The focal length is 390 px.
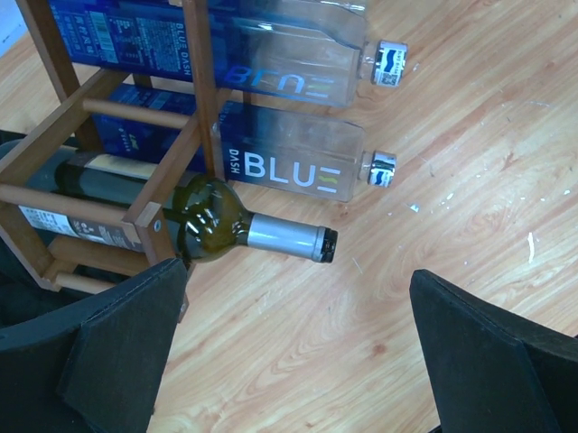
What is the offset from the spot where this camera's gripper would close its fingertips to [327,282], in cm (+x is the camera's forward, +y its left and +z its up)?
(31.7, -4.3, -5.9)

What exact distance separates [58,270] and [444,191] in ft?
1.303

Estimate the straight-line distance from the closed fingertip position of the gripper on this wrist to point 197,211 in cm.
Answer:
17.2

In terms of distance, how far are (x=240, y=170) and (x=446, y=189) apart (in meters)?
0.234

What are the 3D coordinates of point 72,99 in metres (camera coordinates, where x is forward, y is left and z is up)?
(0.315, 0.173, 0.094)

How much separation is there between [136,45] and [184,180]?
11.7 cm

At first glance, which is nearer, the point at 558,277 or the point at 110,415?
the point at 110,415

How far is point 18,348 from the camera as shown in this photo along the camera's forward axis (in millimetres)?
62

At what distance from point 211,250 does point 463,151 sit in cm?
30.5

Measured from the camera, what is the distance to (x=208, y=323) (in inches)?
19.31

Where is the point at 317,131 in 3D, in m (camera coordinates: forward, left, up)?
(0.372, -0.027, 0.081)

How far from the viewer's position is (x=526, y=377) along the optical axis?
0.071 metres

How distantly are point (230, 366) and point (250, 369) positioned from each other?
26 mm

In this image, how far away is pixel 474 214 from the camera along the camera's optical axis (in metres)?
0.438

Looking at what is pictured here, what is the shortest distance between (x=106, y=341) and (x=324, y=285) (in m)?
0.392

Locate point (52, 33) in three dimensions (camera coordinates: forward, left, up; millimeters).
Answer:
(290, 174, 135)

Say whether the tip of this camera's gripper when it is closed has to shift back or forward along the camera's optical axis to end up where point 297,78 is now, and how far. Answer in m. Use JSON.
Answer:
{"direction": "forward", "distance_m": 0.159}

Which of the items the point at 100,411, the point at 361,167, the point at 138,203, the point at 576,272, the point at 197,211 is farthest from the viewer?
the point at 576,272

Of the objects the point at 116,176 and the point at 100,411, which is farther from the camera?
the point at 116,176

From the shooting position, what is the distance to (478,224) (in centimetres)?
43.8

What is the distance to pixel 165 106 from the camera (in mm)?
387

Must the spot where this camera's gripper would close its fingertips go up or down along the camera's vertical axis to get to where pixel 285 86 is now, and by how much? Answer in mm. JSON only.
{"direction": "up", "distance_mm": 126}

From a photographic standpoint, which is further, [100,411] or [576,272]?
[576,272]

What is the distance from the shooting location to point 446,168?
0.440 metres

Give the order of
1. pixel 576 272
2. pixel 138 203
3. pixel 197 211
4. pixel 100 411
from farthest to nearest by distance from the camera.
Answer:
pixel 576 272
pixel 197 211
pixel 138 203
pixel 100 411

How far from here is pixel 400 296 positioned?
45.4cm

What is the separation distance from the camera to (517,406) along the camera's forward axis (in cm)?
7.4
